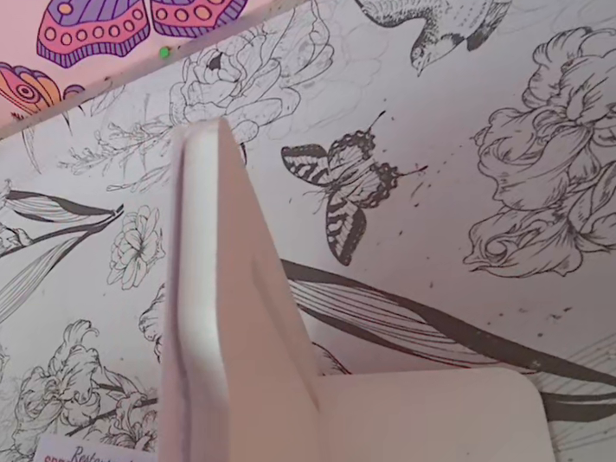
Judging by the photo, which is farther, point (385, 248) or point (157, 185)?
point (157, 185)

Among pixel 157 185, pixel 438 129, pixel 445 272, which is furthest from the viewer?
pixel 157 185

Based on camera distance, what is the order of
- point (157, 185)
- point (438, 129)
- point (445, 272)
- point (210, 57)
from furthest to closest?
point (210, 57), point (157, 185), point (438, 129), point (445, 272)

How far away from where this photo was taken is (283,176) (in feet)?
1.319

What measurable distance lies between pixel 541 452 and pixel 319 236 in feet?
0.503

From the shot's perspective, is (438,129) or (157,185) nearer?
(438,129)

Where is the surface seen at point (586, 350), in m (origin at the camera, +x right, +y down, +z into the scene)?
(0.113, 0.049, 0.295)

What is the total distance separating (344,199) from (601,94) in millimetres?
129

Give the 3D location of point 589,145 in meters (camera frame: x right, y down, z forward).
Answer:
(0.127, -0.037, 0.334)

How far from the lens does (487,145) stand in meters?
0.355

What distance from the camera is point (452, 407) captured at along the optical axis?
300 mm

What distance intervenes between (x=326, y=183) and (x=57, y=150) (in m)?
0.292

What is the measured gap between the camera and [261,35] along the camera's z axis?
1.536ft

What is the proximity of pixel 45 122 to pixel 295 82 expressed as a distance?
0.286 meters

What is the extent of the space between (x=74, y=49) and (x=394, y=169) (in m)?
0.346

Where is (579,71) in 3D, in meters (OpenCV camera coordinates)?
(0.129, -0.074, 0.353)

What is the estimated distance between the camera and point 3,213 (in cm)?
53.1

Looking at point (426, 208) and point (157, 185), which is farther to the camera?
point (157, 185)

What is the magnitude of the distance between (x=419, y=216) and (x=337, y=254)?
4.7 centimetres

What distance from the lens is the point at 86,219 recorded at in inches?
18.48

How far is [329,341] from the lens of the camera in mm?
341

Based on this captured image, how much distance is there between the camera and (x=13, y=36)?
0.520m

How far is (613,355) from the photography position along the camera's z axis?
0.291m
